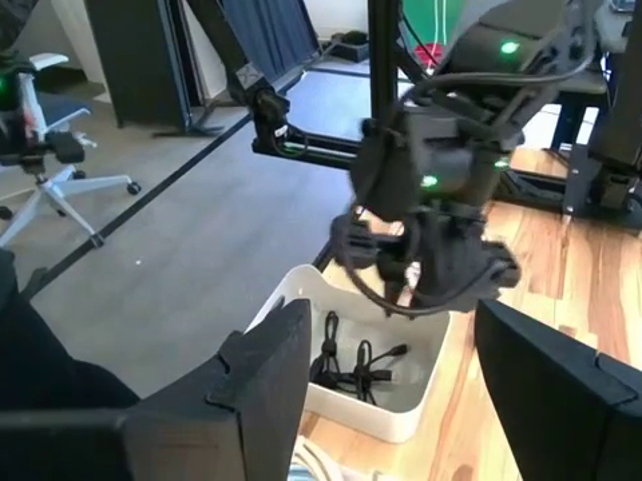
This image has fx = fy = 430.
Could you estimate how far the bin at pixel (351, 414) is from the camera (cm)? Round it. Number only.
42
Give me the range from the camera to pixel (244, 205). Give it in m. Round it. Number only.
2.22
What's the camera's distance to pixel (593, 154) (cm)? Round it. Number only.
60
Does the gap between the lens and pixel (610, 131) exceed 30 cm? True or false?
True
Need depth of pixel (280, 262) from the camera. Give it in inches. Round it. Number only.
73
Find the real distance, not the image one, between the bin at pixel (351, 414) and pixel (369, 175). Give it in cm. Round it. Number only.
25
